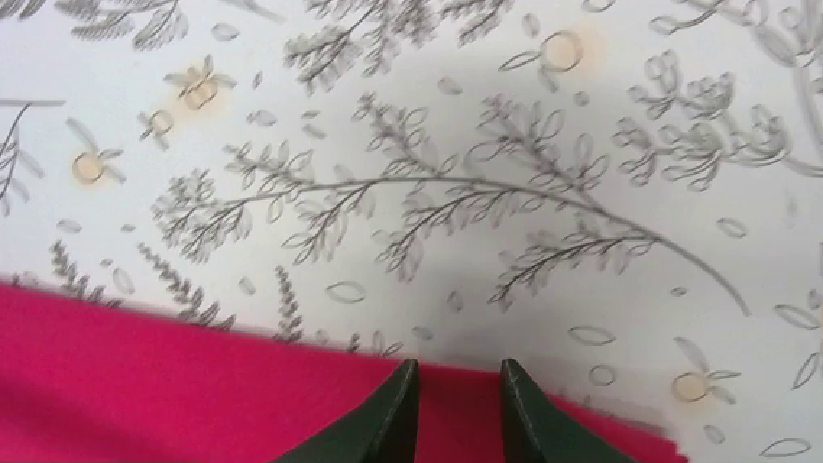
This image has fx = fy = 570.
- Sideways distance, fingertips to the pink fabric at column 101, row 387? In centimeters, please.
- Left by 11.0 centimeters
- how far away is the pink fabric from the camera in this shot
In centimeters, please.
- 17.3 centimeters
